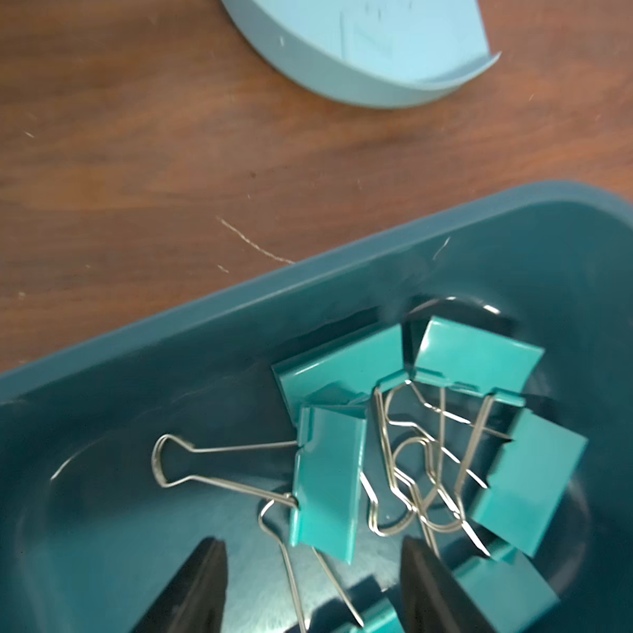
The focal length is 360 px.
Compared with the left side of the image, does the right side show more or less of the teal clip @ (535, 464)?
more
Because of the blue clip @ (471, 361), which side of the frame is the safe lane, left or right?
left
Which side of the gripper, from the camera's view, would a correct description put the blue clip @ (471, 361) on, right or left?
right
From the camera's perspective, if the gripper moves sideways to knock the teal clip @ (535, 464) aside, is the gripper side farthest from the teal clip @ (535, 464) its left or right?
left
